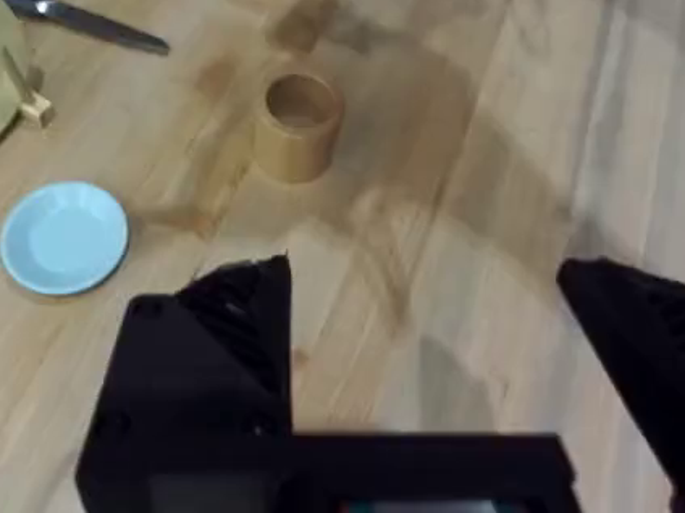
Operator: how wide the light blue plate at [65, 228] is?
Robot: 0.078 meters
Operator: the depth at the light blue plate at [65, 228]?
Robot: 0.387 meters
